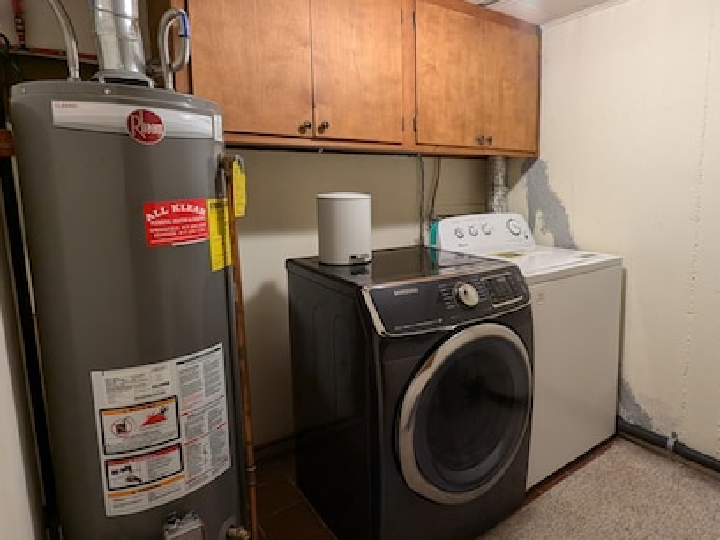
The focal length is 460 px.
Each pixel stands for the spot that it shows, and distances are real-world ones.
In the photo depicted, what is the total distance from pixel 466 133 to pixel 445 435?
1.35 metres

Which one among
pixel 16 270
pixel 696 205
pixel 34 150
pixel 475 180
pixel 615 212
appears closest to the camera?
pixel 34 150

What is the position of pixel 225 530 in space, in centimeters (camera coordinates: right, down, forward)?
(-34, 68, 131)

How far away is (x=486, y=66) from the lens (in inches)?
82.8

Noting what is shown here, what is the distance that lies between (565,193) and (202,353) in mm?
1910

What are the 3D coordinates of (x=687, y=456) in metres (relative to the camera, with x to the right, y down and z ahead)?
(1.47, 0.84, 1.87)

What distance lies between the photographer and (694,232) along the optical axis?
1754mm

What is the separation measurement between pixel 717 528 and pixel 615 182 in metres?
1.46

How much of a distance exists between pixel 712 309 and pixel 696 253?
0.81 feet

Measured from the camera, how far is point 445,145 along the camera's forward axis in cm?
205

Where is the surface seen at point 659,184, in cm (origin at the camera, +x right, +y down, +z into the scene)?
(134, -38, 185)

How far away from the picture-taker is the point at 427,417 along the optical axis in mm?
1397

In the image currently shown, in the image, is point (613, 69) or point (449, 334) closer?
point (449, 334)

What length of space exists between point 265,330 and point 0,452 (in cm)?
124

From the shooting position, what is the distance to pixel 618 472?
1.88m

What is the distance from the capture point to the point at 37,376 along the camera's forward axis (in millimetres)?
1282

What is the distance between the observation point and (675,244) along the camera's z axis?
1827 millimetres

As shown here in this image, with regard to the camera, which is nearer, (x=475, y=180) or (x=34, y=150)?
(x=34, y=150)

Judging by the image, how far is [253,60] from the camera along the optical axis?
1576 mm

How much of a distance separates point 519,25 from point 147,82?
6.03ft

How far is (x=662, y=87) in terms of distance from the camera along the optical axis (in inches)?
70.4

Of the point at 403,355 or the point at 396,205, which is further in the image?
the point at 396,205

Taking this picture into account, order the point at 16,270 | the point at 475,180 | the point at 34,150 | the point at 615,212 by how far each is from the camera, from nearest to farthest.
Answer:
1. the point at 34,150
2. the point at 16,270
3. the point at 615,212
4. the point at 475,180
